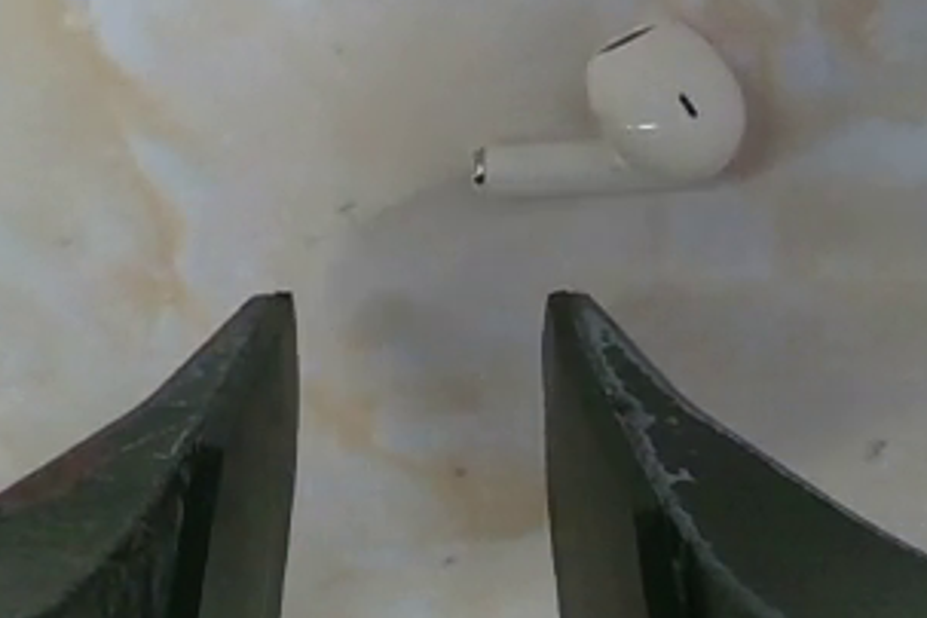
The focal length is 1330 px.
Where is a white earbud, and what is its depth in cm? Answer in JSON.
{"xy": [668, 96], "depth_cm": 15.0}
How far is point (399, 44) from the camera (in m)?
0.154
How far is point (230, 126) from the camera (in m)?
0.161
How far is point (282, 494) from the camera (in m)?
0.129
